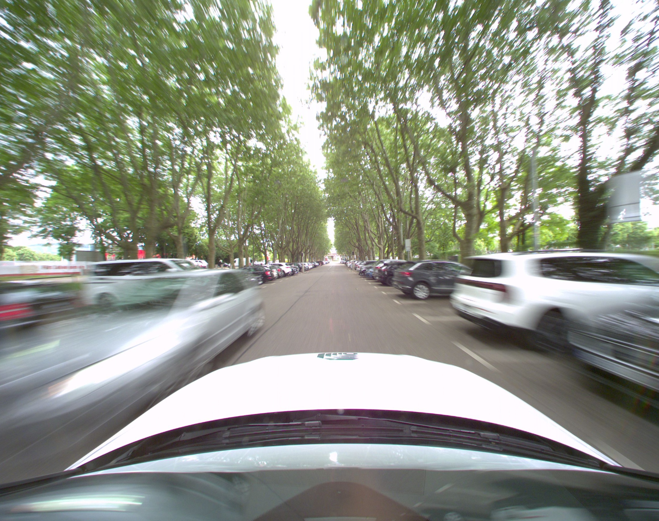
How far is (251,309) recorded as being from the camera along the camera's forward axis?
491cm

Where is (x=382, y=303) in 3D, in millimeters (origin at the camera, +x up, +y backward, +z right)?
(-1507, -8424, 1644)

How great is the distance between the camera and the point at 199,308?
345 cm

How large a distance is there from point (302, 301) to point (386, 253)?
7025cm

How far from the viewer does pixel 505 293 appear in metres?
4.11

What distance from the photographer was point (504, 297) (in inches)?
159

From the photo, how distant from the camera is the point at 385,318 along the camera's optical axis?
21.0 feet

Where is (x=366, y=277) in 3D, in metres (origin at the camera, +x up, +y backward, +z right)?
(-1.60, -22.14, 2.90)

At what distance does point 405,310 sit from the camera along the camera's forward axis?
7.26 m

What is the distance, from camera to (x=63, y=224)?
40.7 m

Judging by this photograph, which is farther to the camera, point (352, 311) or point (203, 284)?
point (352, 311)

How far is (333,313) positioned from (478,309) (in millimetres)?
3808

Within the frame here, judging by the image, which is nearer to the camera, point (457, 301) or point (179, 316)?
point (179, 316)

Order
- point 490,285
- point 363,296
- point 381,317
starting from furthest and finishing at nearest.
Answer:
point 363,296, point 381,317, point 490,285

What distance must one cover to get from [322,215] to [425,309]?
61.1m

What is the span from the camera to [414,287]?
944 centimetres

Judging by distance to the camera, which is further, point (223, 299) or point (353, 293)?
point (353, 293)

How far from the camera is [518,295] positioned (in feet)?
13.3

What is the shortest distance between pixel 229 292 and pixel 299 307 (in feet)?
12.6

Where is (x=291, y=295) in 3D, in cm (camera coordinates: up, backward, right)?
(-167, -1154, -199)

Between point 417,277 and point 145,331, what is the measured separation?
27.7 ft

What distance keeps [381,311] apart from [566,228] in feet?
69.0

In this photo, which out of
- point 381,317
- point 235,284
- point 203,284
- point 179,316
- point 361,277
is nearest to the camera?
point 179,316
